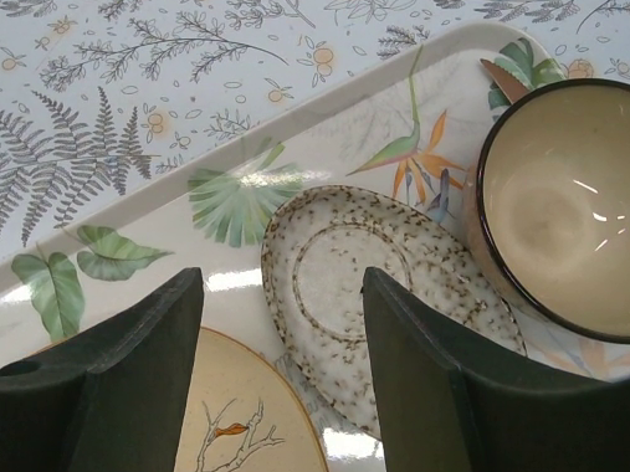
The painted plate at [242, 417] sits 10.2 inches from the camera.
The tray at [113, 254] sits 11.2 inches from the camera.
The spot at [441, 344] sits 3.5 inches from the camera.
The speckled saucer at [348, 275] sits 11.1 inches from the camera.
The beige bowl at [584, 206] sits 11.3 inches from the camera.
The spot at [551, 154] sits 11.0 inches from the camera.
